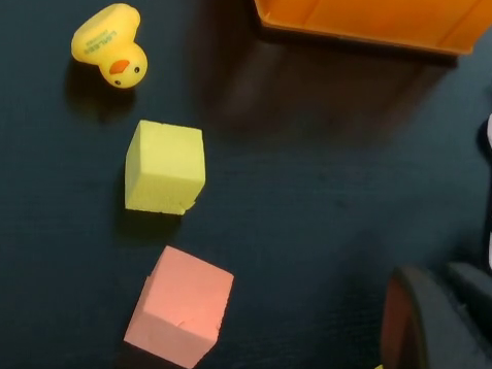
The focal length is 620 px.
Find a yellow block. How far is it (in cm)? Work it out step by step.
Position in the image: (166, 168)
Edges: (160, 211), (170, 124)
Size in the image = √((170 − 160)² + (211 − 124)²) = 88 px
Real size ≈ 5.0 cm
Depth = focal length × real size / size in the image = 620 × 5.0 / 88 = 35.2 cm
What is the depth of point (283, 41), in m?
0.497
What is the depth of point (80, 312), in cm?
30.8
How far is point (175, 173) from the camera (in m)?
0.331
